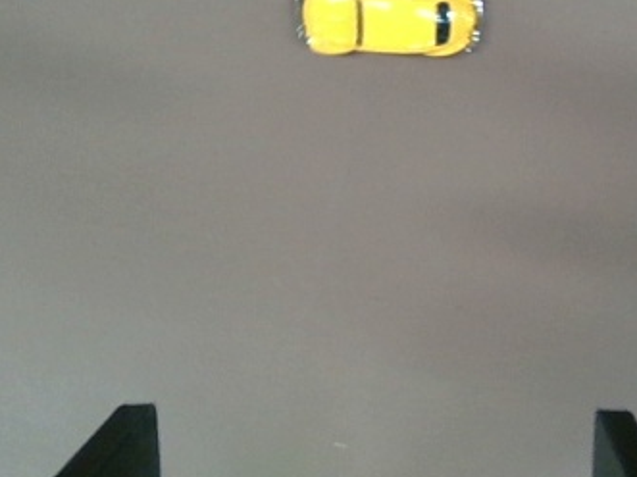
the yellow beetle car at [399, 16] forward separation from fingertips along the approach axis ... 11.3 inches
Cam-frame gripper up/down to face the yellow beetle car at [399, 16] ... up
